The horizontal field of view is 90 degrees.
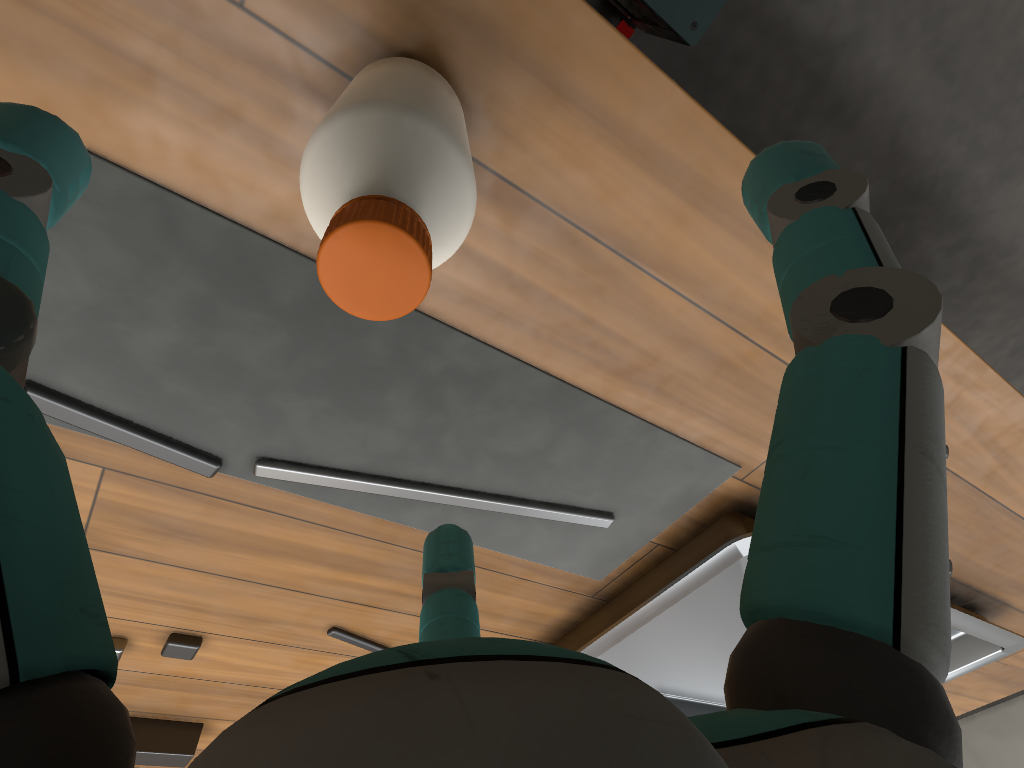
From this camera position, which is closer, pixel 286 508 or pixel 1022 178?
pixel 286 508

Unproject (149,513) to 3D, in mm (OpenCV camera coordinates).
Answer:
(-320, 114, 455)

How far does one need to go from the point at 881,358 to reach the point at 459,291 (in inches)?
11.65

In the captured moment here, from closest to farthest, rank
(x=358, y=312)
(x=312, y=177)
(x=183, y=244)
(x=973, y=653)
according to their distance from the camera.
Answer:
(x=358, y=312) → (x=312, y=177) → (x=183, y=244) → (x=973, y=653)

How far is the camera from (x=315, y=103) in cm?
27.4

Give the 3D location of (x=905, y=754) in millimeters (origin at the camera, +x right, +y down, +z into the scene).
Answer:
(35, 33, 45)

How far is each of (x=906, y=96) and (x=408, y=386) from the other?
1361mm

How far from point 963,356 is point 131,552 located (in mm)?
772

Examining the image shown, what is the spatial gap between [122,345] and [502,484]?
31.0 centimetres

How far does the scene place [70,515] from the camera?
6.5cm

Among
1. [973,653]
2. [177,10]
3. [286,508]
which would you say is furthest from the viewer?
[973,653]

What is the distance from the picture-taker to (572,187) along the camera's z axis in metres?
0.317

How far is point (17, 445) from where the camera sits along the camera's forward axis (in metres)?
0.064

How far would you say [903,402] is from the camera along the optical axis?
0.240 feet

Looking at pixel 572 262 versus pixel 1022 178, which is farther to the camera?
pixel 1022 178

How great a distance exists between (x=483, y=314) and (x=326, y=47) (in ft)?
0.580

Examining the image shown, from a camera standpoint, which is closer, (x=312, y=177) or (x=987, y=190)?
(x=312, y=177)

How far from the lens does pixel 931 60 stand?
3.595 ft

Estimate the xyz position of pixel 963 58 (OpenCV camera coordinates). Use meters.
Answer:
(0.964, -0.695, 1.101)

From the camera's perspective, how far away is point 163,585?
1.714ft

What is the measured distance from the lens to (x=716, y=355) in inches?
16.33

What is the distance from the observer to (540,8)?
25.9cm

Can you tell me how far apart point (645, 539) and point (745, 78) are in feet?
3.337
